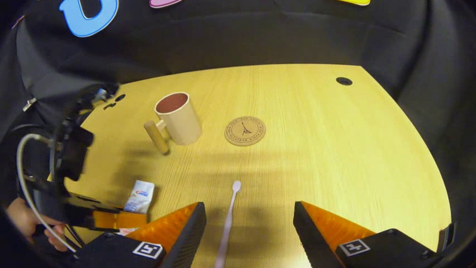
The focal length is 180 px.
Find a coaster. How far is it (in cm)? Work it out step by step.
Position in the image: (244, 129)
Opposite edges: (225, 131), (265, 131)
Apparent size = 265 − 225 = 40 px
Physical size ≈ 8.5 cm
Depth = focal length × physical size ÷ apparent size = 180 × 8.5 ÷ 40 = 38.2 cm
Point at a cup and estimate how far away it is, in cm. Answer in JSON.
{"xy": [185, 130], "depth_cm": 34.0}
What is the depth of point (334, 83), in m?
0.47
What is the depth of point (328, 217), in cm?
10.3
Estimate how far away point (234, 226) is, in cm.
22.9
